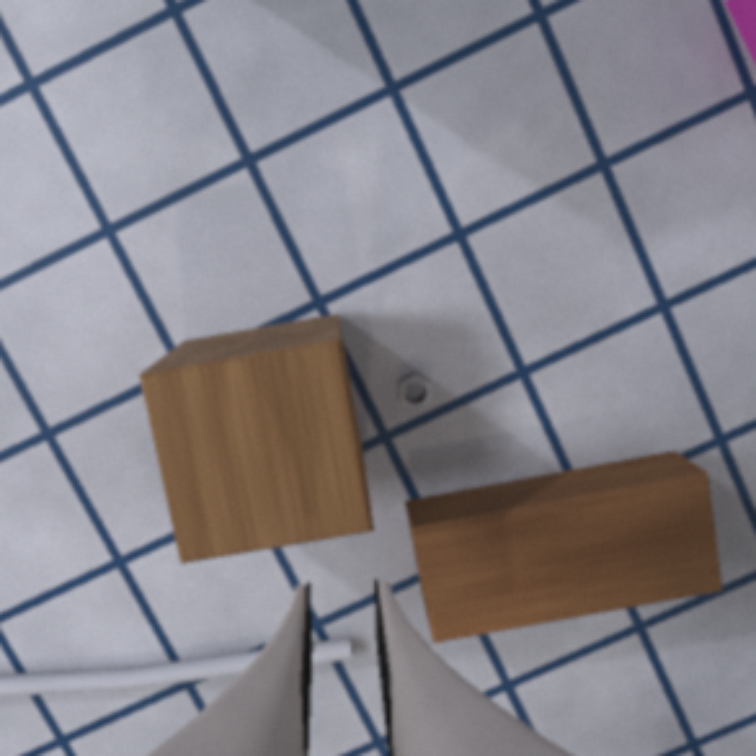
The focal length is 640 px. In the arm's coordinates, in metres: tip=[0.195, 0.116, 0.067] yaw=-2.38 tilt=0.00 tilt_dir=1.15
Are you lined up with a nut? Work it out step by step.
Nut: at (419, 401)
Where the gripper would land: (339, 483)
Gap right in the picture ≈ 0.024 m
Gap up in the picture ≈ 0.025 m
Picture right, in the arm's axes = (cos(yaw), sin(yaw)) = (cos(-2.38), sin(-2.38)) = (-0.724, -0.690)
Picture up, in the arm's axes = (-sin(yaw), cos(yaw)) = (0.690, -0.724)
Move = gap right · picture right + gap up · picture up = 0.024 · (-0.724, -0.690) + 0.025 · (0.690, -0.724) = (0.000, -0.035) m
Target = tip + move = (0.195, 0.116) + (0.000, -0.035) = (0.195, 0.081) m
Length of the move = √(0.000² + (-0.035)²) = 0.035 m
Lined up (within 0.02 m)? 0.035 ≥ 0.02, so no
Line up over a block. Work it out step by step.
Block: at (259, 439)
Where the gripper would land: (339, 483)
Gap right in the picture ≈ -0.018 m
Gap up in the picture ≈ 0.029 m
Picture right, in the arm's axes = (cos(yaw), sin(yaw)) = (cos(-2.38), sin(-2.38)) = (-0.724, -0.690)
Picture up, in the arm's axes = (-sin(yaw), cos(yaw)) = (0.690, -0.724)
Move = gap right · picture right + gap up · picture up = -0.018 · (-0.724, -0.690) + 0.029 · (0.690, -0.724) = (0.033, -0.009) m
Target = tip + move = (0.195, 0.116) + (0.033, -0.009) = (0.228, 0.107) m
Length of the move = √(0.033² + (-0.009)²) = 0.034 m
Lined up already (within 0.02 m)? 0.034 ≥ 0.02, so no
